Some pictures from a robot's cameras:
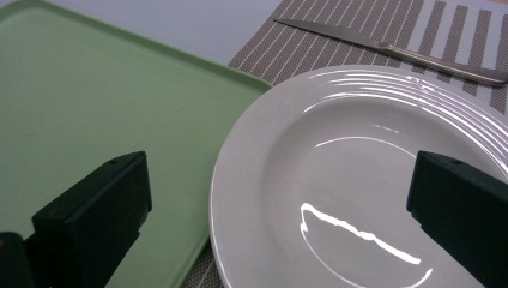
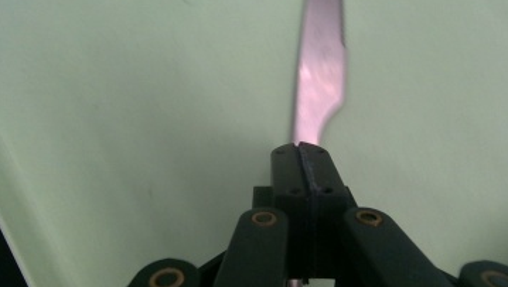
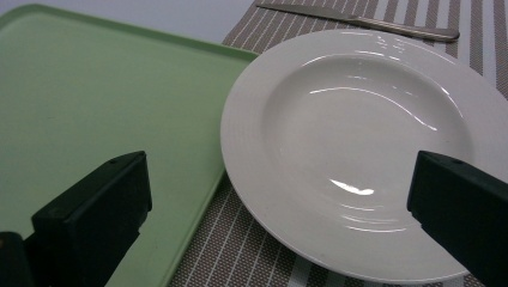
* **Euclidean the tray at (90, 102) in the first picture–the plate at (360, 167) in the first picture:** 24.6 centimeters
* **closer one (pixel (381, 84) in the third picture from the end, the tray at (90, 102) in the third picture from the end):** Pixel (381, 84) in the third picture from the end
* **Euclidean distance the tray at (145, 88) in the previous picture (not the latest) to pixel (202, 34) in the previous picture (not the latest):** 3.8 centimeters
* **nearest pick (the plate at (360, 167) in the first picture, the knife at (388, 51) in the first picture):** The plate
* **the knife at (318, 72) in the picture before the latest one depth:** 13.7 centimeters
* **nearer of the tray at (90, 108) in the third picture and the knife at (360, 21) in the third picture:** The tray
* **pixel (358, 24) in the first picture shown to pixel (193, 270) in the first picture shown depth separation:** 11.6 centimeters
